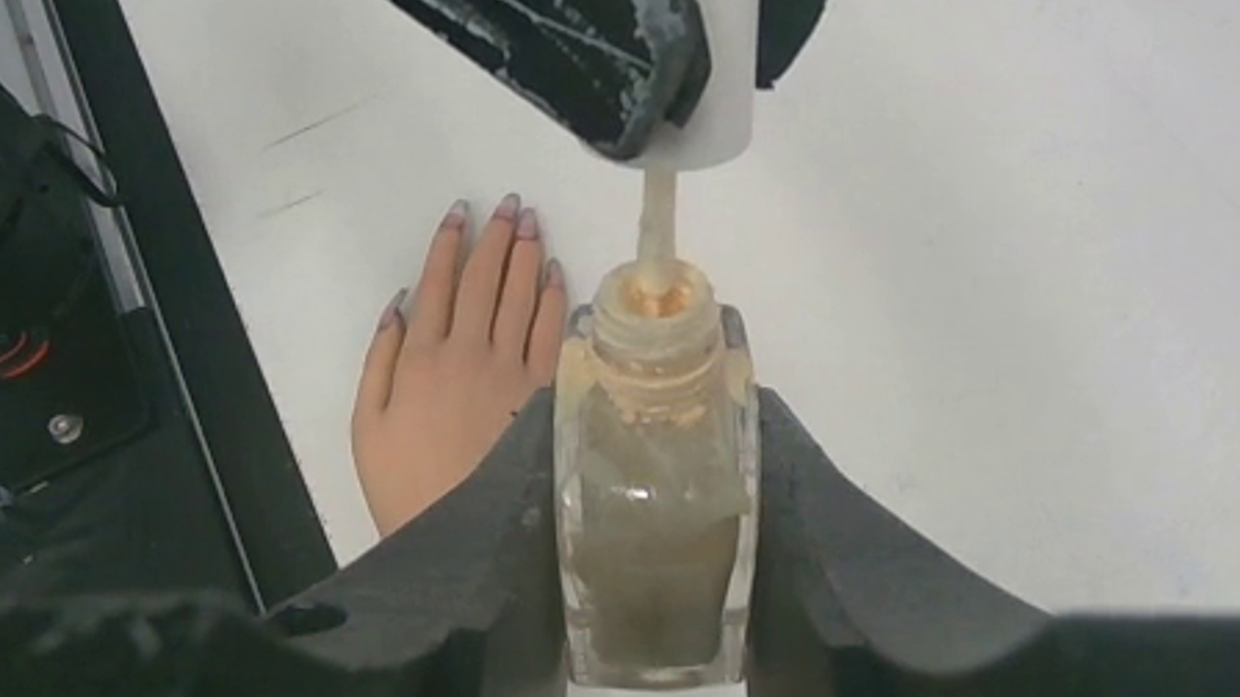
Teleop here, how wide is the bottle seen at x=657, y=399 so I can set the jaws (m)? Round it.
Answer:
0.02 m
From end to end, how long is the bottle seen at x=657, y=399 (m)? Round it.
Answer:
0.05 m
